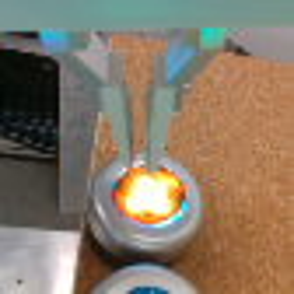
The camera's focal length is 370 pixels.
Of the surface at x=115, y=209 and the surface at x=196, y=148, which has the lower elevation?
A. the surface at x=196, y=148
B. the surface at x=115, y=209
A. the surface at x=196, y=148
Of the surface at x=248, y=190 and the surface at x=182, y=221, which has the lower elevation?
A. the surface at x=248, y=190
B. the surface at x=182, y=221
A. the surface at x=248, y=190
